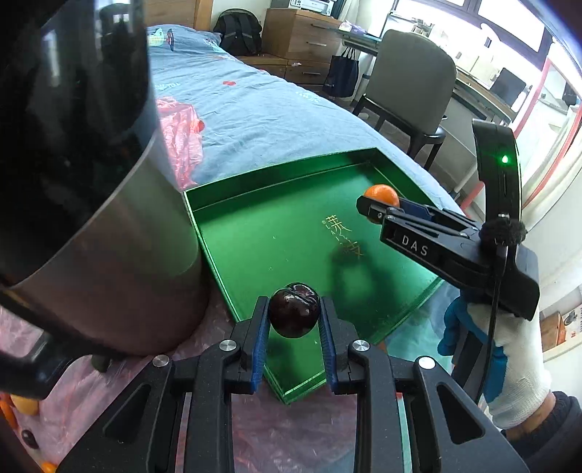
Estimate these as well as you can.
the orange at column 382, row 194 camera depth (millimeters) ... 199
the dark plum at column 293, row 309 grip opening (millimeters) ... 24
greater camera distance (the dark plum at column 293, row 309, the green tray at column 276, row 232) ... green tray
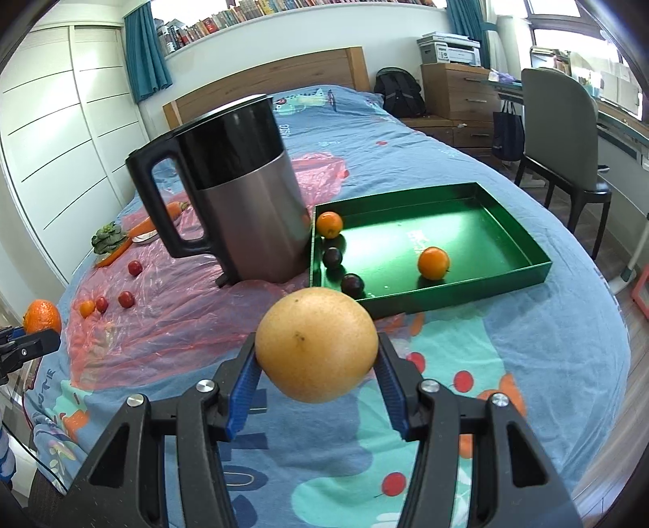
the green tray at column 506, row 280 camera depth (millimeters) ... 216
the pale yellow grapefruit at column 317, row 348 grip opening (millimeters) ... 48
